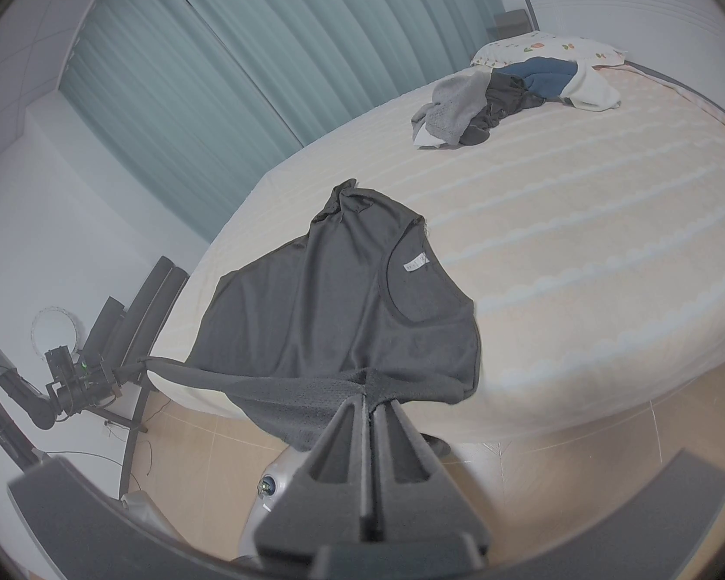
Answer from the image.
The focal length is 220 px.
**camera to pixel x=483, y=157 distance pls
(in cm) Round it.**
Around 34 cm.

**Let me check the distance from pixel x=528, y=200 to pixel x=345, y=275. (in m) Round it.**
Around 0.28 m.

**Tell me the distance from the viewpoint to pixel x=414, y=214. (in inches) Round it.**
Around 13 in.

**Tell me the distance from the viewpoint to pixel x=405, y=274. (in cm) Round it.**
Around 29 cm.

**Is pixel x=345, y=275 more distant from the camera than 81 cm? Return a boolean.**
False

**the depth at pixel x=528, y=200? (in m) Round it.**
Around 0.25 m.

